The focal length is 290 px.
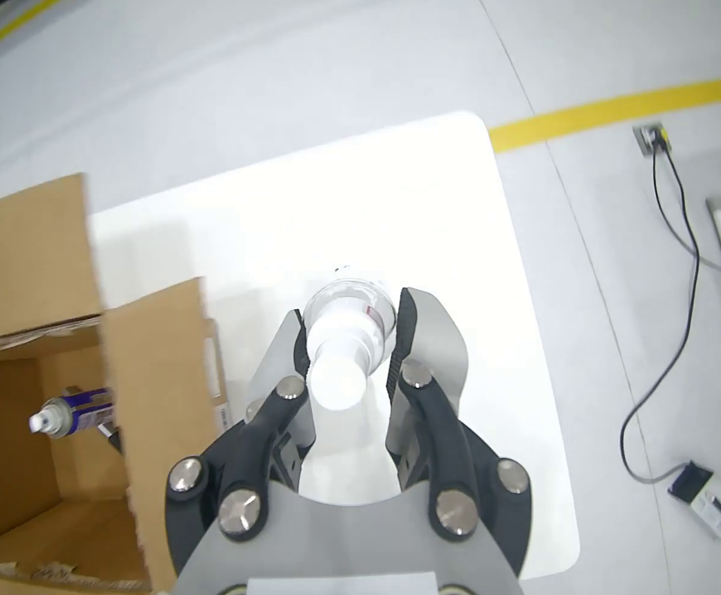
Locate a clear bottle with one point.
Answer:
(346, 310)

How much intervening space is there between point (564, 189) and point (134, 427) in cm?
118.7

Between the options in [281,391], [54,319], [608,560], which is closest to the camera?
[281,391]

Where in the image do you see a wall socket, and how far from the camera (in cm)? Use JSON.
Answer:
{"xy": [650, 138], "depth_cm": 90.8}

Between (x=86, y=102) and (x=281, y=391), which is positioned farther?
(x=86, y=102)

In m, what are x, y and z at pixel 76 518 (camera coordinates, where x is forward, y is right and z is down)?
(0.339, -0.362, 0.281)

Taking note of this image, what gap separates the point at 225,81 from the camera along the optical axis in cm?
108.5

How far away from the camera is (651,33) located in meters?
0.94

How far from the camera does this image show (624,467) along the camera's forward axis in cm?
81.9

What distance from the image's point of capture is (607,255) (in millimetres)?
890

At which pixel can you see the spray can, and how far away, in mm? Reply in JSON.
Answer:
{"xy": [69, 415], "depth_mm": 301}

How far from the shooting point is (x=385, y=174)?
0.38 m

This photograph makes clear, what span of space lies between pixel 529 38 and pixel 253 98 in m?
1.06

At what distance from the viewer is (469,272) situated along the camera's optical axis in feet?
1.18

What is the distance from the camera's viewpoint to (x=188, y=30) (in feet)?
3.70

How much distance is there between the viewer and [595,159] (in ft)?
3.02

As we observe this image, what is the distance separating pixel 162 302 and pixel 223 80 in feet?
4.18

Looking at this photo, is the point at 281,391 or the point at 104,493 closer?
the point at 281,391

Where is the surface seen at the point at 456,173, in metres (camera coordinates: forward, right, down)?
(0.370, 0.123, -0.158)

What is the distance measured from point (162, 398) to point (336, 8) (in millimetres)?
1483
